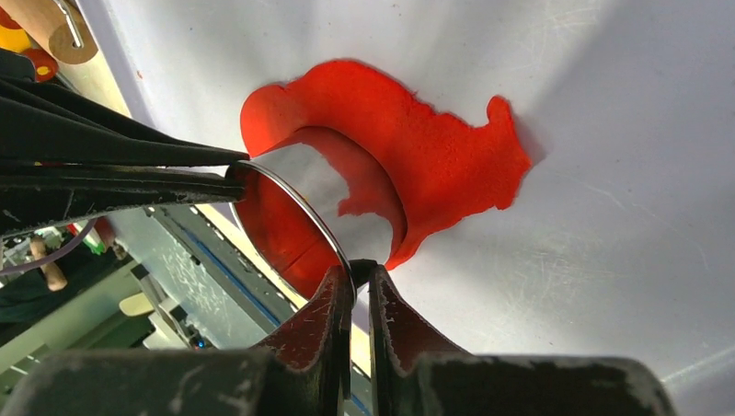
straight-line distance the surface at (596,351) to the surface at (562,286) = 2.8 cm
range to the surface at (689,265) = 9.1 cm
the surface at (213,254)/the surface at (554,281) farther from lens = The surface at (213,254)
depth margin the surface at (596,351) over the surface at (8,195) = 2.6 cm
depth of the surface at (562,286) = 11.9 cm
